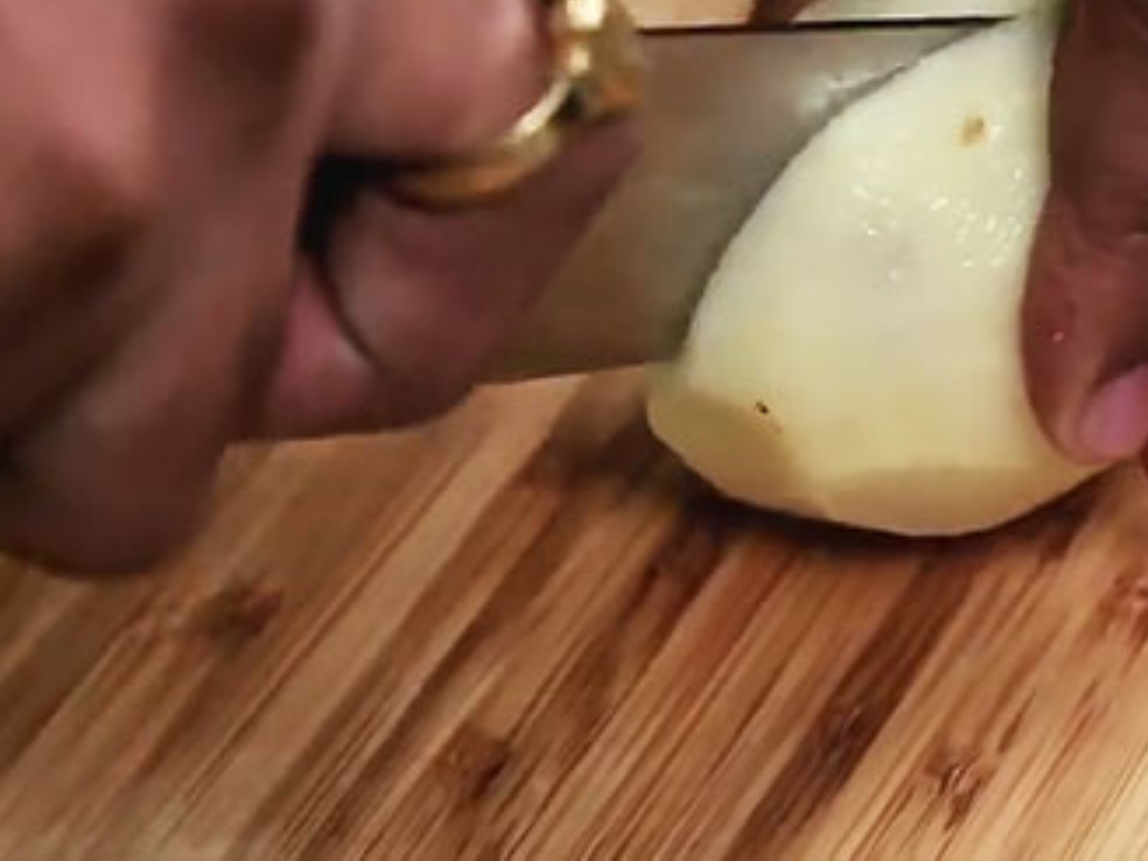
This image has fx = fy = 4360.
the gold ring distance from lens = 0.38 m.
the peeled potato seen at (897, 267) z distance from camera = 0.47 m.
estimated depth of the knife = 0.46 m.
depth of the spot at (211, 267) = 0.36 m.
